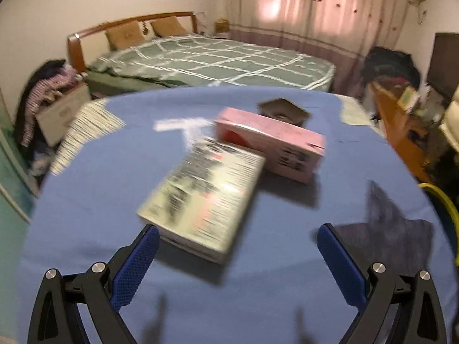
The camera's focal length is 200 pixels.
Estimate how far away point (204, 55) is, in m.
1.45
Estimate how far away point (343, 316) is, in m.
0.11
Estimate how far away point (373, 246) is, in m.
0.16
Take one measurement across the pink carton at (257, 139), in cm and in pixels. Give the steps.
True span: about 11.6 cm
Endpoints: (215, 125), (320, 162)
Span in pixels = sqrt((320 - 215)^2 + (162 - 125)^2) = 111 px
